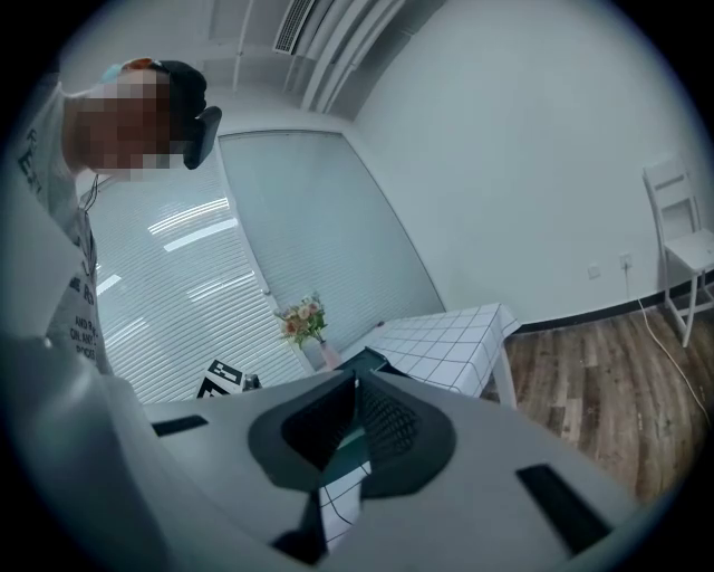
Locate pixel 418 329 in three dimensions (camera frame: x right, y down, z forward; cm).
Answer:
(23.5, 16.2, 61.4)

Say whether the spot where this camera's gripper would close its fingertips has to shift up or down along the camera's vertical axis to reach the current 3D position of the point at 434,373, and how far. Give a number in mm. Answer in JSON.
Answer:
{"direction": "down", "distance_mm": 141}

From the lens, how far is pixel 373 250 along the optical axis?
1.10 meters

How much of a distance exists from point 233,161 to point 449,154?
1.46 m

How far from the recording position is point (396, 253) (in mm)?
1199

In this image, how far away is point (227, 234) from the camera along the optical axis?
702 mm

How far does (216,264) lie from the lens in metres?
0.66

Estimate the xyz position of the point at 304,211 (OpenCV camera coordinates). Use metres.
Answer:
(-0.321, -0.448, 0.929)

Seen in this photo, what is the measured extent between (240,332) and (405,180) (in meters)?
1.52

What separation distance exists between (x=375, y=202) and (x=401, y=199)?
243 millimetres

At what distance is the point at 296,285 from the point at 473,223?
121.7 centimetres

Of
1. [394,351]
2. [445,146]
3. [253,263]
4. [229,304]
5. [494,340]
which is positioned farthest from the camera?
[445,146]

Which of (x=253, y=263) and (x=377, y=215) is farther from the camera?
(x=377, y=215)

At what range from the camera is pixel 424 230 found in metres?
1.26

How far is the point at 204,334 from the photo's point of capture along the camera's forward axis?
0.57m

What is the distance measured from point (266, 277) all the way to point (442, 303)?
1299 millimetres

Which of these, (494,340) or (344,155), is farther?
(344,155)

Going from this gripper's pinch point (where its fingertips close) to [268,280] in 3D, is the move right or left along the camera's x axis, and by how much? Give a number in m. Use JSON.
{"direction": "left", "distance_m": 0.423}

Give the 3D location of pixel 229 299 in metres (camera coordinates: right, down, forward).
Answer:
(-0.582, 0.060, 0.654)

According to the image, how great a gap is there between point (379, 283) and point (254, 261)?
72.1cm

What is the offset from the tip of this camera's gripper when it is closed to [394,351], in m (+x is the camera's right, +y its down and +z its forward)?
(0.133, 0.170, 0.445)

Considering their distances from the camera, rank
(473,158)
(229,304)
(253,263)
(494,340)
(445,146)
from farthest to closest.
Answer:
(445,146)
(473,158)
(253,263)
(229,304)
(494,340)

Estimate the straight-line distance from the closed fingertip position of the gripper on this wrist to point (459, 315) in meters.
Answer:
0.55

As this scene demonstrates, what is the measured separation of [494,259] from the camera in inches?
38.74

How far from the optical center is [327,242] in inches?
37.52

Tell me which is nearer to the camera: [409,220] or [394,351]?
[394,351]

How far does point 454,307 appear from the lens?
127.1 cm
